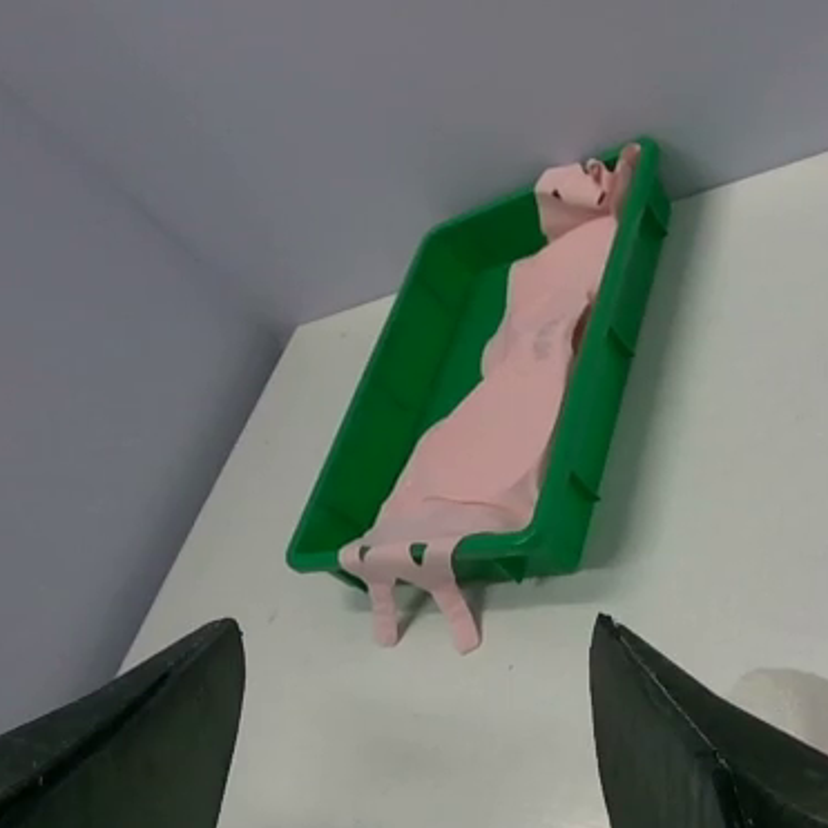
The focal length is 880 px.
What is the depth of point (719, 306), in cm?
61.4
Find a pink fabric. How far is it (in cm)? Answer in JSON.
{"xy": [467, 480], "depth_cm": 63.6}
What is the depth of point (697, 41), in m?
0.599
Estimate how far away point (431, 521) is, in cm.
62.2
